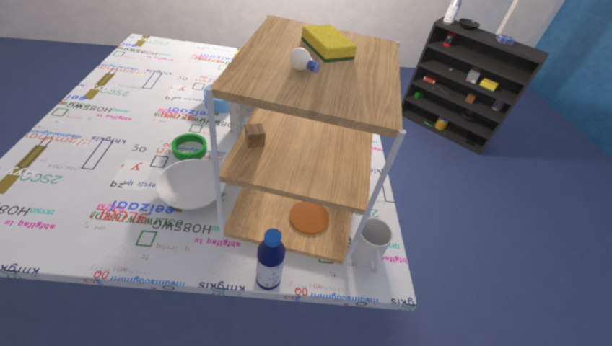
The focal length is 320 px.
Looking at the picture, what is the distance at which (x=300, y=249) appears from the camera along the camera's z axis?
69.8cm

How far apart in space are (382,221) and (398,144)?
0.948 feet

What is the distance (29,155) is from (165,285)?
52.7 cm

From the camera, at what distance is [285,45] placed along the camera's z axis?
1.920 ft

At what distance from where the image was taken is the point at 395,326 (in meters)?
1.424

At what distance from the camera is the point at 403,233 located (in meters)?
1.794

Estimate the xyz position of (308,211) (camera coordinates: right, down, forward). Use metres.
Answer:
(0.006, 0.093, 0.769)

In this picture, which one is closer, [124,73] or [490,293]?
[124,73]

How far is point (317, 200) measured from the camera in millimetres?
572

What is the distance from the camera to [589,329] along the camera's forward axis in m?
1.539

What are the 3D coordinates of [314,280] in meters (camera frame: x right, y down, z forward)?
(0.017, 0.225, 0.666)

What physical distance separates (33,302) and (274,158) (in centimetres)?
135.7

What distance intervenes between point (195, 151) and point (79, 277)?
1.249 feet

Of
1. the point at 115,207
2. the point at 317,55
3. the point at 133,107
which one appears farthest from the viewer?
the point at 133,107

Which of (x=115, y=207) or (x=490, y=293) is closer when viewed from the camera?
(x=115, y=207)

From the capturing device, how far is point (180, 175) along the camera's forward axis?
31.49 inches

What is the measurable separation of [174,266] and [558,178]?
2.724m

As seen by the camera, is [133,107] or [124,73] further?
[124,73]

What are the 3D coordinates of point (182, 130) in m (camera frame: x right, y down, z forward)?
(-0.365, -0.125, 0.943)

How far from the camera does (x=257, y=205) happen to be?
76.6 cm

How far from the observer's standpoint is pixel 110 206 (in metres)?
0.727

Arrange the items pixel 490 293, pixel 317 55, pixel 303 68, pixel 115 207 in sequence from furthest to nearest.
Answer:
pixel 490 293 → pixel 115 207 → pixel 317 55 → pixel 303 68

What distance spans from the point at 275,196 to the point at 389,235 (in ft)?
0.942
